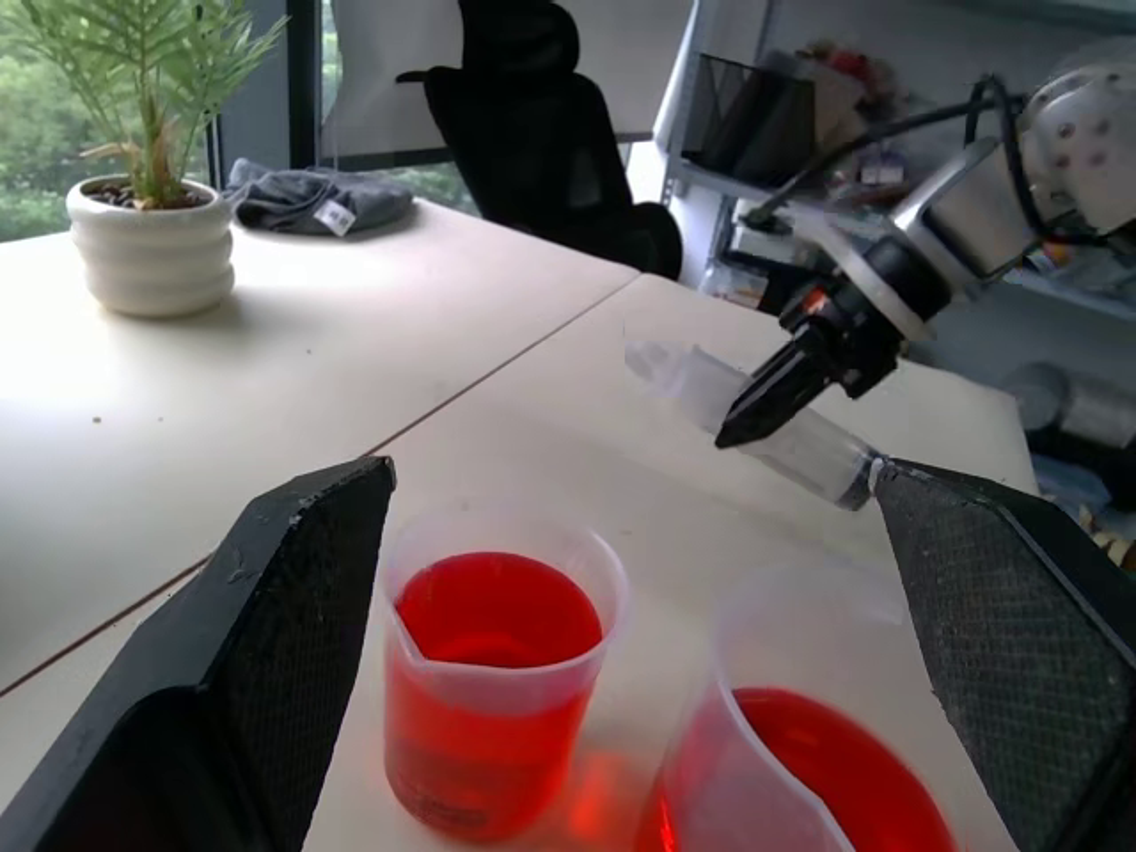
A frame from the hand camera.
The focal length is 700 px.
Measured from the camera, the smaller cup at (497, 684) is 187 mm away.
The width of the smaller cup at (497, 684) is 64 mm.
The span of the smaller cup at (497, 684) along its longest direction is 104 mm.
